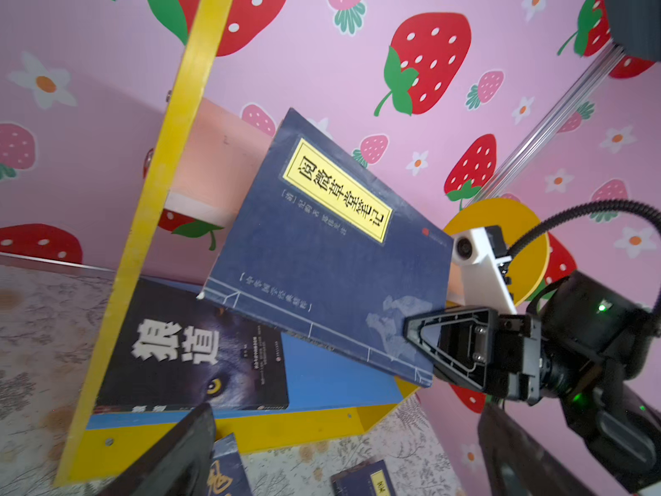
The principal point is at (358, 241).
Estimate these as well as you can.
Report the 3D vector pointing from the gripper's fingertips to the dark-covered book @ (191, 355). Axes: x right, y down, z forward. Units: m.

-0.193, 0.061, 0.252

